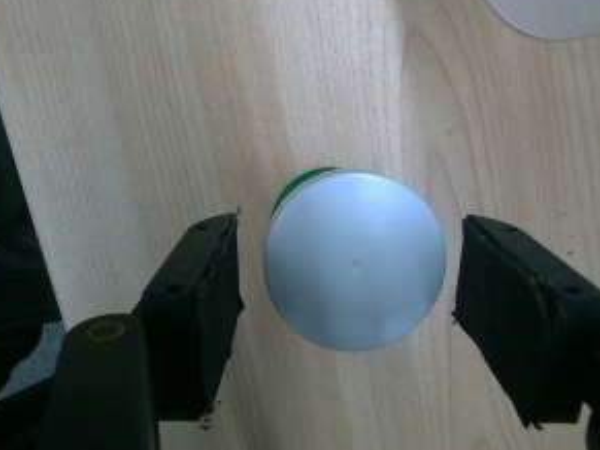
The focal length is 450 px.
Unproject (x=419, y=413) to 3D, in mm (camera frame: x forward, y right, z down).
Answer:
(160, 43, 68)

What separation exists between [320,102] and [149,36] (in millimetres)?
57

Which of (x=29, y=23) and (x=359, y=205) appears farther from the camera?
(x=29, y=23)

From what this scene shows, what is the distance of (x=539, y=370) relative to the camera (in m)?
0.070

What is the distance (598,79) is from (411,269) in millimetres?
107

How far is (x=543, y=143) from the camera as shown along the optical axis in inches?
5.80

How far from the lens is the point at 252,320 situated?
154mm

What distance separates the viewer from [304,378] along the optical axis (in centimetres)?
15.7

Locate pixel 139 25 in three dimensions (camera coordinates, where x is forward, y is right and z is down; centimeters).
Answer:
(13.8, -5.0, -6.2)

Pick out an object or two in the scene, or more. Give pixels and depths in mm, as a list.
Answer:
- silver-capped green container [353, 259]: 94 mm

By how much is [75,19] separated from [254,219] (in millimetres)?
83

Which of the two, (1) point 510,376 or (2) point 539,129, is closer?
(1) point 510,376

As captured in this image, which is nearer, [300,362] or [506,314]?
[506,314]

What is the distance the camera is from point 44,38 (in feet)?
0.454

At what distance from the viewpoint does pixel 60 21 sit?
0.138 metres

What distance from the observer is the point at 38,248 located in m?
0.272

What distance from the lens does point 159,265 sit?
0.150 m

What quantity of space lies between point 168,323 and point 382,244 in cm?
4.6
